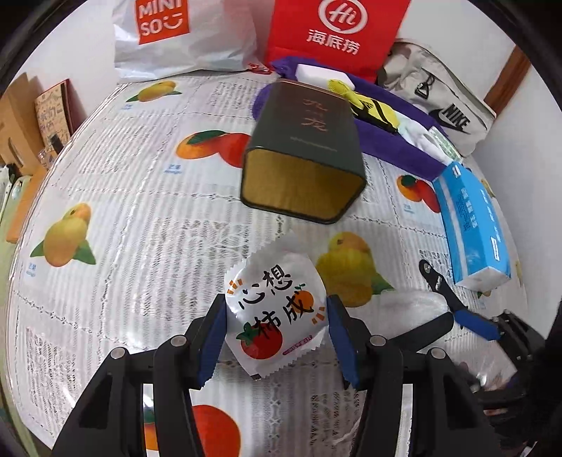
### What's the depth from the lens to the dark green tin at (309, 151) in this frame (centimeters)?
12.0 centimeters.

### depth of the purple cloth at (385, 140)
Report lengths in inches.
8.3 inches.

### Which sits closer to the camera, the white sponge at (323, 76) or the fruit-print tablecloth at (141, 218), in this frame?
The fruit-print tablecloth.

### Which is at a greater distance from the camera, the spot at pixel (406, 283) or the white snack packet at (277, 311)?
The spot at pixel (406, 283).

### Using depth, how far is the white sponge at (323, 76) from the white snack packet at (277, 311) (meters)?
0.312 meters.

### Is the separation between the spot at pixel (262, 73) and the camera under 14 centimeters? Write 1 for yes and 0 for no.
0

